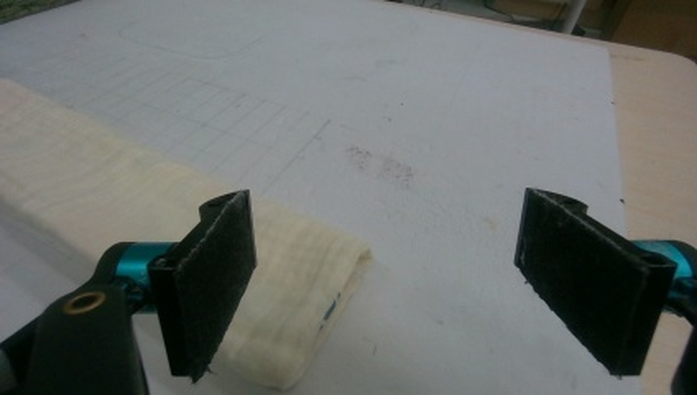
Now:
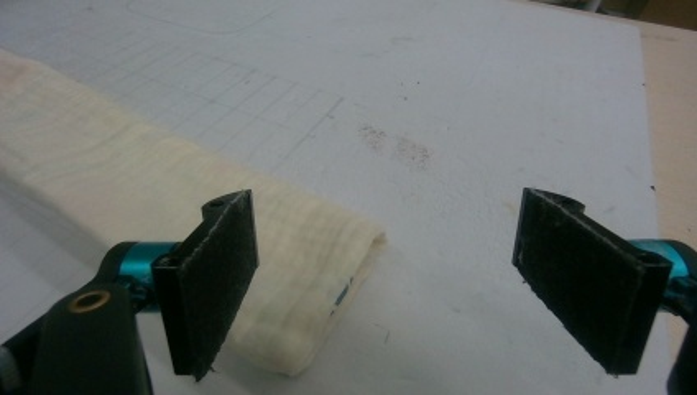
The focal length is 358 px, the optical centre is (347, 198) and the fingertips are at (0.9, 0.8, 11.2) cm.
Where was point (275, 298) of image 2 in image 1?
[267, 315]
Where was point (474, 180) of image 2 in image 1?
[455, 197]
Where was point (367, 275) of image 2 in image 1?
[354, 291]
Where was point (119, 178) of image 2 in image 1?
[115, 203]
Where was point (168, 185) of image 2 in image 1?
[162, 208]
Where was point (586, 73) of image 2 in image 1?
[559, 92]
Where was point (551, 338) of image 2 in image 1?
[530, 347]
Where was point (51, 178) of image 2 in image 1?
[49, 204]
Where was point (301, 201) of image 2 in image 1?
[291, 221]
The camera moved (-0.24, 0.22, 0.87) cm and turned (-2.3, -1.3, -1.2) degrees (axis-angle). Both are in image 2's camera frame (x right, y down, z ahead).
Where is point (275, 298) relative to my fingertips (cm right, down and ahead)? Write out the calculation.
In image 1: (267, 315)
Lens distortion: small
Corrected for the turn = (267, 315) rotated by (2.3, 1.3, 1.2) degrees = (274, 297)
Shift in x = 274 - 275 = -1 px, too small to triangulate
Depth ≈ 13.0 cm
Right of the camera = (x - centre x) * depth / focal length = (275 - 347) * 13.0 / 358 = -2.6 cm
Down from the camera = (y - centre y) * depth / focal length = (298 - 198) * 13.0 / 358 = 3.6 cm
Offset = (right, down, depth) - fingertips = (-2.6, 3.6, 13.0) - (0.9, 0.8, 11.2) = (-3.5, 2.8, 1.8) cm
Would the fingertips close on that exact spot? no
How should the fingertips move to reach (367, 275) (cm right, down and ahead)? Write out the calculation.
In image 1: (354, 291)
Lens distortion: small
Corrected for the turn = (354, 291) rotated by (2.3, 1.3, 1.2) degrees = (360, 276)
Shift in x = 360 - 367 = -7 px, too small to triangulate
Depth ≈ 15.9 cm
Right of the camera = (x - centre x) * depth / focal length = (367 - 347) * 15.9 / 358 = 0.9 cm
Down from the camera = (y - centre y) * depth / focal length = (275 - 198) * 15.9 / 358 = 3.4 cm
Offset = (right, down, depth) - fingertips = (0.9, 3.4, 15.9) - (0.9, 0.8, 11.2) = (0.0, 2.6, 4.7) cm
Would the fingertips close on that exact spot? no
